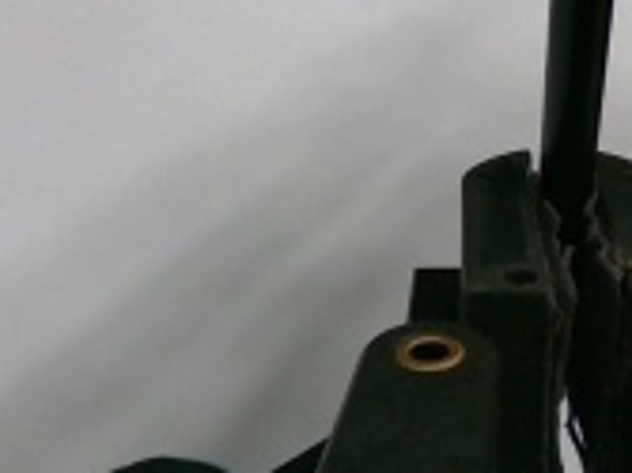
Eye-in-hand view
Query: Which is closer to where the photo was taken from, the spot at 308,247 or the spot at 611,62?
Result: the spot at 308,247
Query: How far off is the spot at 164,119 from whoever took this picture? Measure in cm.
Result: roughly 28.0 centimeters
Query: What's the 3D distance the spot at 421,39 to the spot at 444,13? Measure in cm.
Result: roughly 3.1 centimeters
